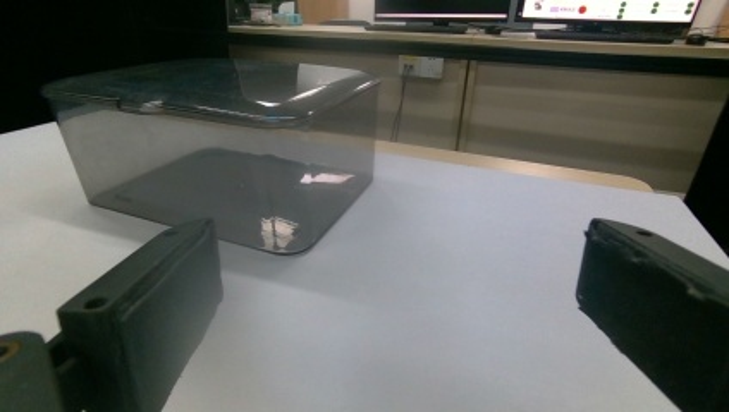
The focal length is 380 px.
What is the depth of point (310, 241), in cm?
27.0
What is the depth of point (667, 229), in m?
0.305
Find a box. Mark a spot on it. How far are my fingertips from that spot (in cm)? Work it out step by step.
Where the fingertips would meet: pixel (393, 227), depth ≈ 11.2 cm
Box: pixel (219, 150), depth ≈ 23.9 cm
Forward = object depth - fingertip depth = 23.9 - 11.2 = 12.7 cm
Right of the fingertips ≈ -10.2 cm
Down from the fingertips ≈ -4.2 cm
Distance = sqrt(forward^2 + right^2 + down^2) = sqrt(12.7^2 + (-10.2)^2 + (-4.2)^2) = 16.8 cm
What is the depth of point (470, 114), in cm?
148.2
